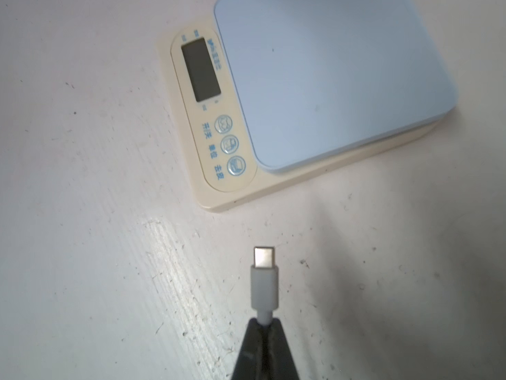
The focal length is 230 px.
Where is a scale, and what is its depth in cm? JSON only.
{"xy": [307, 81], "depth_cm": 14.6}
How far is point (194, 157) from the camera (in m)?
0.159
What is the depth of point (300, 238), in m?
0.163
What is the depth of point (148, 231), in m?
0.172
